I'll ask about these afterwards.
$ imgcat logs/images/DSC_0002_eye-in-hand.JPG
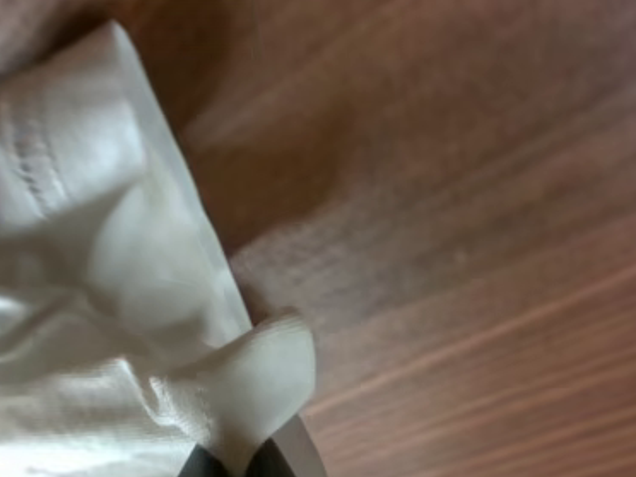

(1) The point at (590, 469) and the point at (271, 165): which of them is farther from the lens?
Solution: The point at (590, 469)
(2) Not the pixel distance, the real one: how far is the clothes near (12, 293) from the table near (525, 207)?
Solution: Roughly 12.7 cm
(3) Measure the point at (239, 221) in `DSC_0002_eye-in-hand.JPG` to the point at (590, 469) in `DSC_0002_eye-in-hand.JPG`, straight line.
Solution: Roughly 14.8 cm
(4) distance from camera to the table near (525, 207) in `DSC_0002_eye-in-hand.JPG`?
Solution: Roughly 14.2 cm
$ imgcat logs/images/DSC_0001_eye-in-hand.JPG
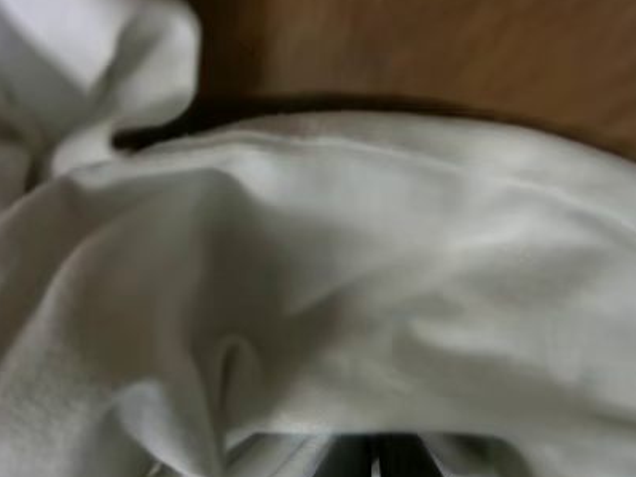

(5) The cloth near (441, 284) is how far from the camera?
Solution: Roughly 8.4 cm
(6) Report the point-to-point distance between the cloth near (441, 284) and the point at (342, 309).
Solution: Roughly 1.9 cm
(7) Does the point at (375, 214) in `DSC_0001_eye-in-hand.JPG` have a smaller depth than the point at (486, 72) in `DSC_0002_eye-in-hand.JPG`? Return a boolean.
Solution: True
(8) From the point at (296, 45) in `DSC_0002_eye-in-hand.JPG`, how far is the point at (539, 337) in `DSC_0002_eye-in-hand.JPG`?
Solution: Roughly 10.6 cm
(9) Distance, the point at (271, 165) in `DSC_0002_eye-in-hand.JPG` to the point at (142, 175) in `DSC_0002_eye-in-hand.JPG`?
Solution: Roughly 3.2 cm
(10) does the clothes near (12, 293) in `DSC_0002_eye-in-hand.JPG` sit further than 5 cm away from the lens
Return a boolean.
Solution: True
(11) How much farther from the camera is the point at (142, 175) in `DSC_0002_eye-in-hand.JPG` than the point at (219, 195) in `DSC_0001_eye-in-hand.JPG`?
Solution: 3.4 cm
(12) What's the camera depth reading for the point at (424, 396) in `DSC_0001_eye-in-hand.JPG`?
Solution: Roughly 8.7 cm
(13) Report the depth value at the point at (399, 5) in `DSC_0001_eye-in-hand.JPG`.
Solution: Roughly 7.4 cm
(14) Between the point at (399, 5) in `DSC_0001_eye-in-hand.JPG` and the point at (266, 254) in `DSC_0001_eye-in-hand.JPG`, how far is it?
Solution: Roughly 4.6 cm
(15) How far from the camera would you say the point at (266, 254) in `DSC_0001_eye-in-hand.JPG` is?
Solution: Roughly 9.3 cm
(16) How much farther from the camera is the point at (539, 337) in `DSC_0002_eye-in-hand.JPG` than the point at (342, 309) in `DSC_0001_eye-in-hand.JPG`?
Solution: 7.3 cm
